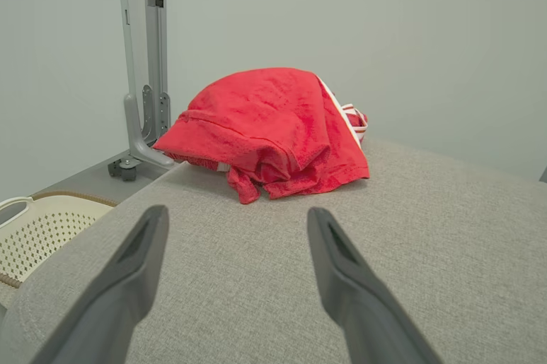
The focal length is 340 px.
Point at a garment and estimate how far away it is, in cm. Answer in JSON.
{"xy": [269, 131], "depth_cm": 33.9}
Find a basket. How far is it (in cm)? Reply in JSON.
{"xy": [8, 249], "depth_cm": 65.1}
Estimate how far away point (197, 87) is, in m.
0.998
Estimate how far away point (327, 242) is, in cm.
8.7
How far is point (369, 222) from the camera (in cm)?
32.1
